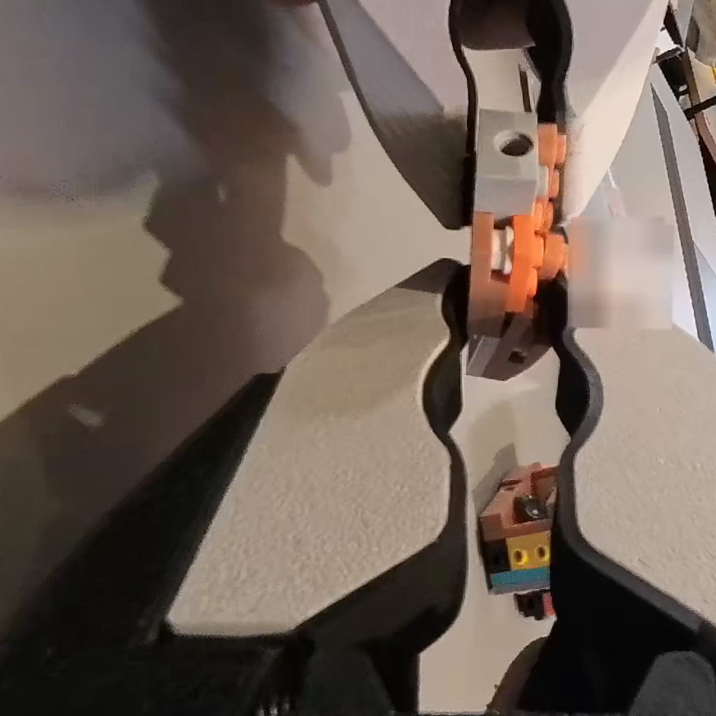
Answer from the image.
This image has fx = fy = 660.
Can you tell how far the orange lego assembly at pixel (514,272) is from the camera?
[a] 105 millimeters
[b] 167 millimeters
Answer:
[a] 105 millimeters
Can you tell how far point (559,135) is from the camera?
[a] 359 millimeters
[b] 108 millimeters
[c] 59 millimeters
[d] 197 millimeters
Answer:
[b] 108 millimeters
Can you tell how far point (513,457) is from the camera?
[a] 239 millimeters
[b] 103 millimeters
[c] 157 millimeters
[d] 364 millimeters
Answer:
[a] 239 millimeters
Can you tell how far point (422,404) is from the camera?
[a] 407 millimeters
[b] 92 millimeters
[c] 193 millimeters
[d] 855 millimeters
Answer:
[b] 92 millimeters
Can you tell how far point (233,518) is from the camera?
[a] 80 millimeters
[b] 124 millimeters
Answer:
[a] 80 millimeters
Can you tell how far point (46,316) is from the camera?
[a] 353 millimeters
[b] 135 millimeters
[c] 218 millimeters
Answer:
[b] 135 millimeters
